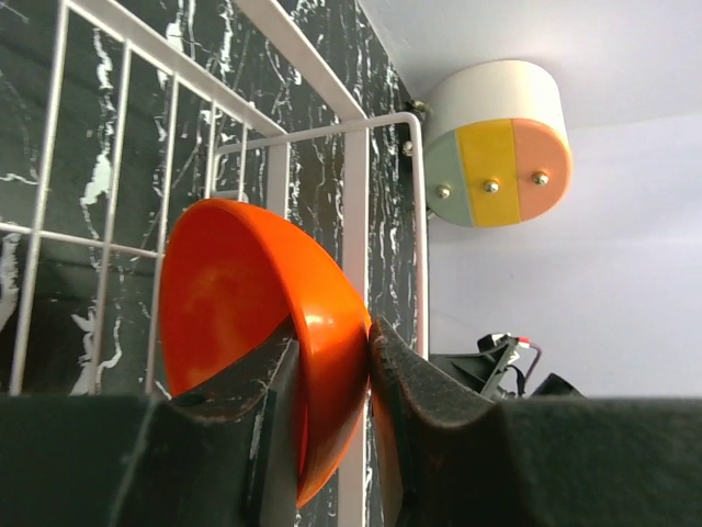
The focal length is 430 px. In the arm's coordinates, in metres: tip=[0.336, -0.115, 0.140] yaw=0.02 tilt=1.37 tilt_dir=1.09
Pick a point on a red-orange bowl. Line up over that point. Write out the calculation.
Red-orange bowl: pixel (242, 271)
Spot straight below the gripper: (86, 322)
Gap right in the picture ≈ 0.012 m
Gap up in the picture ≈ 0.022 m
Picture right, in the arm's axes = (cos(yaw), sin(yaw)) = (cos(0.02), sin(0.02)) = (1.000, 0.020)
Picture up, in the arm's axes = (-sin(yaw), cos(yaw)) = (-0.020, 1.000)
Move = gap right × picture right + gap up × picture up = 0.012 × (1.000, 0.020) + 0.022 × (-0.020, 1.000) = (0.012, 0.022) m
New position = tip + move = (0.336, -0.115) + (0.012, 0.022) = (0.348, -0.093) m
Length of the move = √(0.012² + 0.022²) = 0.025 m
Already lined up (within 0.02 m)? 0.025 ≥ 0.02, so no
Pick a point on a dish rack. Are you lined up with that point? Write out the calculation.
Dish rack: pixel (139, 41)
Spot straight below the gripper: (86, 322)
Gap right in the picture ≈ -0.027 m (as if seen from straight overhead; perspective puts the point's pixel right of the landing spot)
Gap up in the picture ≈ 0.113 m
Picture right, in the arm's axes = (cos(yaw), sin(yaw)) = (cos(0.02), sin(0.02)) = (1.000, 0.020)
Picture up, in the arm's axes = (-sin(yaw), cos(yaw)) = (-0.020, 1.000)
Move = gap right × picture right + gap up × picture up = -0.027 × (1.000, 0.020) + 0.113 × (-0.020, 1.000) = (-0.029, 0.112) m
New position = tip + move = (0.336, -0.115) + (-0.029, 0.112) = (0.307, -0.003) m
Length of the move = √((-0.029)² + 0.112²) = 0.116 m
Lined up (within 0.02 m)? 0.116 ≥ 0.02, so no
